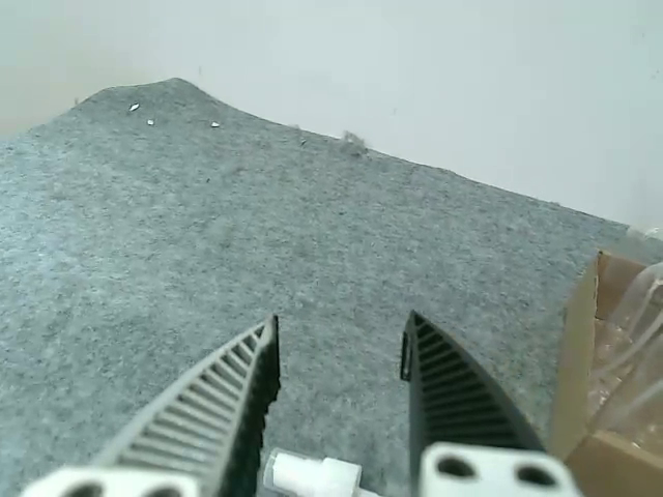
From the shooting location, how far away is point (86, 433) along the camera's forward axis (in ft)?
0.765

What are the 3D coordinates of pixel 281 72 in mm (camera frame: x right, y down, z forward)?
(-54, -195, 513)

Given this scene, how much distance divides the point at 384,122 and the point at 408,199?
0.333 feet

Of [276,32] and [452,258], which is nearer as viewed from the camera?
[452,258]

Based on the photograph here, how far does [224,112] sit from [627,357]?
462 millimetres

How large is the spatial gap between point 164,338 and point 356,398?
0.394ft

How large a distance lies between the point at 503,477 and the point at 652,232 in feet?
1.500

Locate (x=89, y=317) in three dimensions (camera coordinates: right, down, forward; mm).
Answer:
(-148, 41, 290)

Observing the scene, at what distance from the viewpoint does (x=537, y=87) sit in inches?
16.28

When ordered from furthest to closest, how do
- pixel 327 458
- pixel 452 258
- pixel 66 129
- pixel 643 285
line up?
pixel 66 129
pixel 452 258
pixel 643 285
pixel 327 458

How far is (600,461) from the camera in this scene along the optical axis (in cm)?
20.5

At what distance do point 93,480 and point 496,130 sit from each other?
45.2cm

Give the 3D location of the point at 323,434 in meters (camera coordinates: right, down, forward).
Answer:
(-0.003, 0.095, 0.243)

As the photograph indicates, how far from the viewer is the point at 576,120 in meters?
0.415

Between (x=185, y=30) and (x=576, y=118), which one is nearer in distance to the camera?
(x=576, y=118)

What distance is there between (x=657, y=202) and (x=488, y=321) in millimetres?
230

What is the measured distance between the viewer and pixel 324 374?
0.271 m

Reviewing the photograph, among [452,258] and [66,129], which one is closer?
[452,258]

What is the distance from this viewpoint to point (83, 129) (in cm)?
48.3

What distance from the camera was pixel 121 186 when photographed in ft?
1.344

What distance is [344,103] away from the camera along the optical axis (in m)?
0.500

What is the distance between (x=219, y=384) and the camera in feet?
0.321

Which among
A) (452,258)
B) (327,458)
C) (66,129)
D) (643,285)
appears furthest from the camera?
(66,129)
